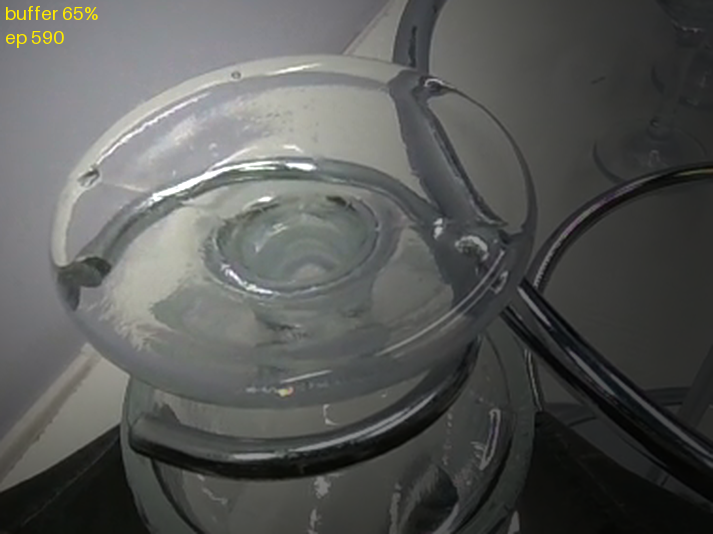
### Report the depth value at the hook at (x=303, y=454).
Approx. 3.7 in.

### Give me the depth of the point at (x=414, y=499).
Approx. 4.3 in.

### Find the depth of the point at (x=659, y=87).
Approx. 20.2 in.

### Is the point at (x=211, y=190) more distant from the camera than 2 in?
Yes.

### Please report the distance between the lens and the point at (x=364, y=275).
Approx. 3.8 in.

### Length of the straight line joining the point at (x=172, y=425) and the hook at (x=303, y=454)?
Approx. 0.7 in.

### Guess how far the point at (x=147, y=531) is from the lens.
Approx. 4.2 in.

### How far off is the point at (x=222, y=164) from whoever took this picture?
Approx. 4.2 in.

